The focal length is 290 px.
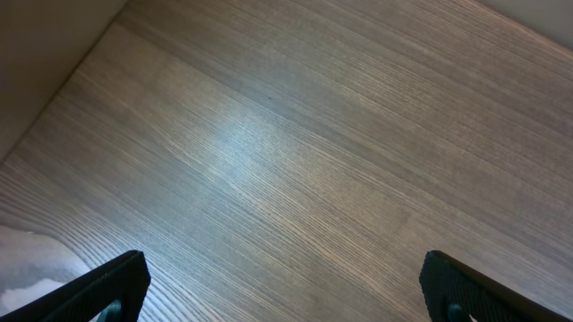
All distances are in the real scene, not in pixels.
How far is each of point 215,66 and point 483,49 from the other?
1.129 feet

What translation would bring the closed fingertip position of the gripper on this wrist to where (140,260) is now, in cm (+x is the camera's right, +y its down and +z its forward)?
(-4.6, -0.2, -0.4)

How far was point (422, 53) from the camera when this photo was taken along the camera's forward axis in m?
0.369

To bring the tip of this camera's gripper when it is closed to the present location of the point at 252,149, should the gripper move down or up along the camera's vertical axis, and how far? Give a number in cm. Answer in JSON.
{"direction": "up", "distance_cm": 4.9}

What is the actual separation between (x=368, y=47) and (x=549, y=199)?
0.910 feet

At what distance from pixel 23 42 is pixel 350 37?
0.387 meters

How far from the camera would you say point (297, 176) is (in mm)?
354

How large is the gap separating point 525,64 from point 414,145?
0.572 ft

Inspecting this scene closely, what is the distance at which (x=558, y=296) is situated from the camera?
0.315 meters

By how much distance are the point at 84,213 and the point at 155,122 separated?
0.474 ft

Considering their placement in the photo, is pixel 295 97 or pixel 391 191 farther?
pixel 295 97

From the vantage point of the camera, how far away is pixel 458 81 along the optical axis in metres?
0.360

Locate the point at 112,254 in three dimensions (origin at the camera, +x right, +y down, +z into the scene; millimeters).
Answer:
(-215, 114, 354)

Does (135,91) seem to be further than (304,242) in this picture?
Yes

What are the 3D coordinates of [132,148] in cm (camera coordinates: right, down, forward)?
(-20.0, -1.8, 37.4)

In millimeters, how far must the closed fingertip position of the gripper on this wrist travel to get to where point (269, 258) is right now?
259

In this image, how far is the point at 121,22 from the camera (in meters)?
0.404

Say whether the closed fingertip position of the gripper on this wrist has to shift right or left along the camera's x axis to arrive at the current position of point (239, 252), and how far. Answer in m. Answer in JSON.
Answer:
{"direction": "left", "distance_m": 0.055}

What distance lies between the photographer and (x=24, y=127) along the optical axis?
0.383m

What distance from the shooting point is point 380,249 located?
0.335 m

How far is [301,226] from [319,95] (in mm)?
165

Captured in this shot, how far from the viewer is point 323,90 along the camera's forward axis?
0.369 metres

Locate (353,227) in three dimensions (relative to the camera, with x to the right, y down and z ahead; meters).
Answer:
(0.078, 0.077, 0.341)

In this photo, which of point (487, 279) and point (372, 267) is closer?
point (487, 279)

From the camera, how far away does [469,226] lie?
33.2cm
